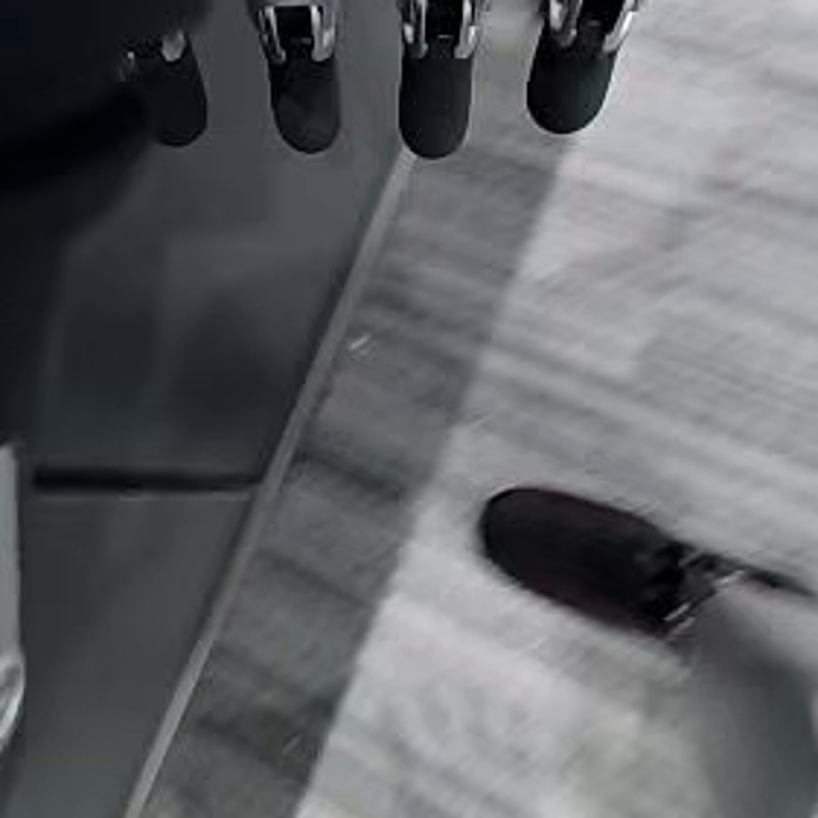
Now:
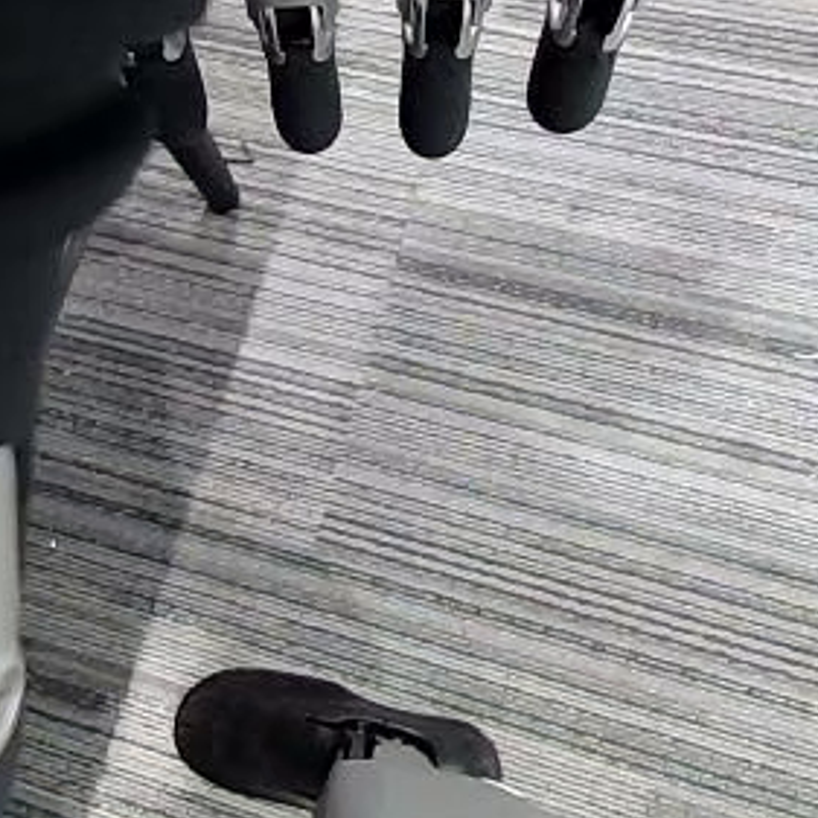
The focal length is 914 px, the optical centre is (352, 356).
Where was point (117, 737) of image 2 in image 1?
[411, 535]
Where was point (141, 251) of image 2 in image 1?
hidden
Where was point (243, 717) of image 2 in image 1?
[551, 533]
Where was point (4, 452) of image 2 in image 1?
on the gripper
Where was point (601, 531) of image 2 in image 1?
out of view
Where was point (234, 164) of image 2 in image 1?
out of view
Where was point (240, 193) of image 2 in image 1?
out of view
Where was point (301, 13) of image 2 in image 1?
on the gripper
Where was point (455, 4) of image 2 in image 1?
on the gripper
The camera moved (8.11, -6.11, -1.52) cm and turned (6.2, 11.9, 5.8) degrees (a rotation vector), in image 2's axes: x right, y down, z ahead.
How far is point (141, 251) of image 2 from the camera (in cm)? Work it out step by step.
Match in image 1: hidden, so can't triangulate
Estimated depth ≈ 68.0 cm
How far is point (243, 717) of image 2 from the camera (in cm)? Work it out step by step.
Match in image 1: (551, 533)
Lens distortion: small
With the camera's turn undone = (551, 533) rotated by (-6.2, -11.9, -5.8) degrees = (383, 621)
Parallax in x = 383 - 243 = 140 px
Pixels from centre = 383 - 352 = 31 px
Depth = (focal length × move right - pixels from centre × move ahead) / parallax = (914 × 8.11 - 31 × (-1.52)) / 140 = (7412.54 - (-47.12)) / 140 = 7459.66 / 140 = 53.3 cm
